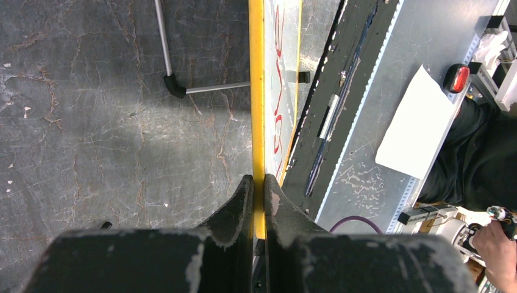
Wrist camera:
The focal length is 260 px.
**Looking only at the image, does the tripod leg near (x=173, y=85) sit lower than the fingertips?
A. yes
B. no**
B

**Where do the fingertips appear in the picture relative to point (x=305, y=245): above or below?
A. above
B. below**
A

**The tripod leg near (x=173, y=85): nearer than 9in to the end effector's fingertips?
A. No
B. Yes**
B

